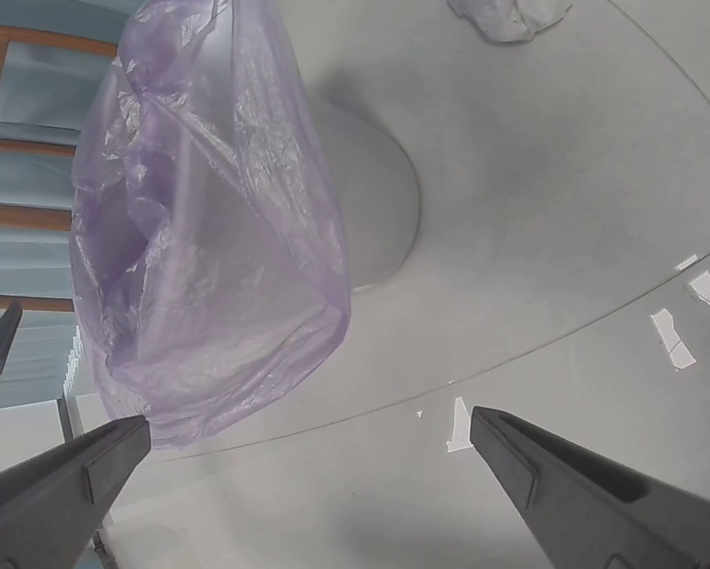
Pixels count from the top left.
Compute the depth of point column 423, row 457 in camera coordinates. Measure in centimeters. ~34.2 centimeters.
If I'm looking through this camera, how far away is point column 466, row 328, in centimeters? ~30.8 centimeters.
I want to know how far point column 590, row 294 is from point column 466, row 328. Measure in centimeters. ~10.8 centimeters.
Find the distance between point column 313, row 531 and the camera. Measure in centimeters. ~45.6 centimeters.
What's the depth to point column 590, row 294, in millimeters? ~242 millimeters.
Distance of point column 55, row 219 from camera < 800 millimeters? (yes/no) Yes.
